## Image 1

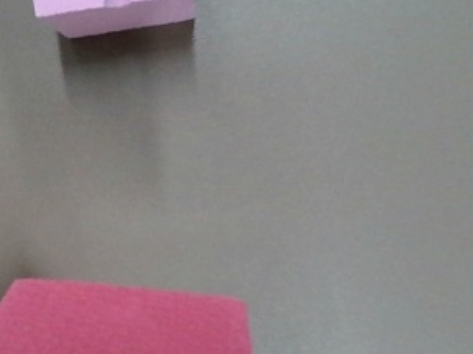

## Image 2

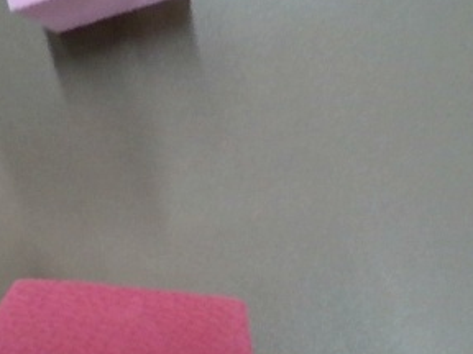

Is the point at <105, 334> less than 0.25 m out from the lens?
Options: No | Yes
Yes
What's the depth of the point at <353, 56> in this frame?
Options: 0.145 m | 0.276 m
0.276 m
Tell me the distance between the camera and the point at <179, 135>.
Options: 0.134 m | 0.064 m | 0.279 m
0.279 m
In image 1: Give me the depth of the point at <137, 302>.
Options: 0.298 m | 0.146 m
0.146 m
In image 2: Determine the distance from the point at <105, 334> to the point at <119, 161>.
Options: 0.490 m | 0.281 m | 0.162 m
0.162 m
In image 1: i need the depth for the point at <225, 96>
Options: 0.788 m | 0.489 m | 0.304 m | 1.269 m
0.304 m
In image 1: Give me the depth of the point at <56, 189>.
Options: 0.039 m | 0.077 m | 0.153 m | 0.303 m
0.303 m
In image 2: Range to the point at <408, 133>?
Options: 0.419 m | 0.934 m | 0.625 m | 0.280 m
0.280 m
